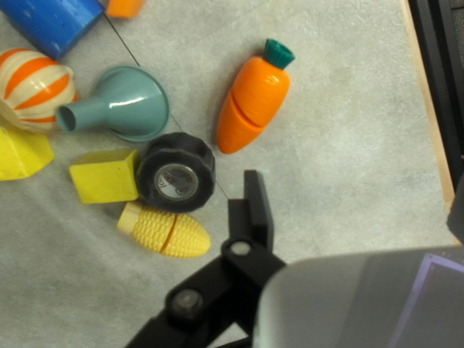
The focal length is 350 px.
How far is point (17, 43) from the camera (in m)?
0.223
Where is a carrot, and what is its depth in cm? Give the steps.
Location: (256, 97)
Opposite edges: (225, 153), (283, 45)
Size in pixels = sqrt((283 - 225)^2 + (153 - 45)^2) = 123 px
Actual size: about 8.1 cm
Distance from the camera = focal length * actual size / size in pixels = 350 * 8.1 / 123 = 23.0 cm
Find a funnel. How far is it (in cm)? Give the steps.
Location: (135, 103)
Opposite edges: (110, 129), (119, 65)
Size in pixels = sqrt((119 - 110)^2 + (129 - 65)^2) = 65 px
Actual size: about 4.2 cm
Distance from the camera = focal length * actual size / size in pixels = 350 * 4.2 / 65 = 22.6 cm
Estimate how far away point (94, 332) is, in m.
0.380
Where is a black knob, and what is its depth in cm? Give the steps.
Location: (177, 177)
Opposite edges: (163, 209), (194, 137)
Size in pixels = sqrt((194 - 163)^2 + (209 - 137)^2) = 78 px
Actual size: about 5.8 cm
Distance from the camera = focal length * actual size / size in pixels = 350 * 5.8 / 78 = 26.0 cm
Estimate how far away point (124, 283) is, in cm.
34.1
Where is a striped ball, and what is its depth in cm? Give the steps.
Location: (28, 87)
Opposite edges: (11, 123), (45, 56)
Size in pixels = sqrt((45 - 11)^2 + (123 - 56)^2) = 75 px
Actual size: about 4.5 cm
Distance from the camera = focal length * actual size / size in pixels = 350 * 4.5 / 75 = 21.0 cm
